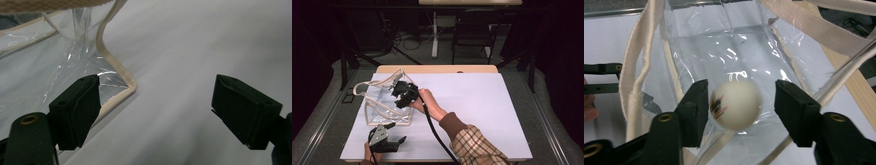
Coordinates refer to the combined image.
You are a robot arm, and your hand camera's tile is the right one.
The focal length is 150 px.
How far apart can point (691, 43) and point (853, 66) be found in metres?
0.263

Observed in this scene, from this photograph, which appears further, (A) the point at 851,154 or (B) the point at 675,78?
(B) the point at 675,78

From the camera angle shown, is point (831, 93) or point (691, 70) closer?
point (831, 93)

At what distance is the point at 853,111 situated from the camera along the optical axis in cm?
30.9

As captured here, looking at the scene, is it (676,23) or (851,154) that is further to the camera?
(676,23)

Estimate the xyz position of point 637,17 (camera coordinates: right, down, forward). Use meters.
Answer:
(-0.184, -0.129, 0.295)

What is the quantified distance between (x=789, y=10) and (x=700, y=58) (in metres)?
0.170

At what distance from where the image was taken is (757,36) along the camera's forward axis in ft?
1.103

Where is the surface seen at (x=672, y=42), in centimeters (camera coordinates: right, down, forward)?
(-10.9, -7.5, 28.5)

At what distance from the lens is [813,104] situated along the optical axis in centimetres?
7.0

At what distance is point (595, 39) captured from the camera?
0.863ft

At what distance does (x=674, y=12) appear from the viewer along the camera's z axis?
1.020 ft

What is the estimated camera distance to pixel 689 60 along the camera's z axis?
0.283 metres

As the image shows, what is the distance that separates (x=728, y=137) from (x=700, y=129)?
7.00 inches

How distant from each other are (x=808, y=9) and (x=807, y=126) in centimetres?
48.1

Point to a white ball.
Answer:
(735,104)

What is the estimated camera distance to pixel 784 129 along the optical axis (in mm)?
268

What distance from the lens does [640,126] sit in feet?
0.250
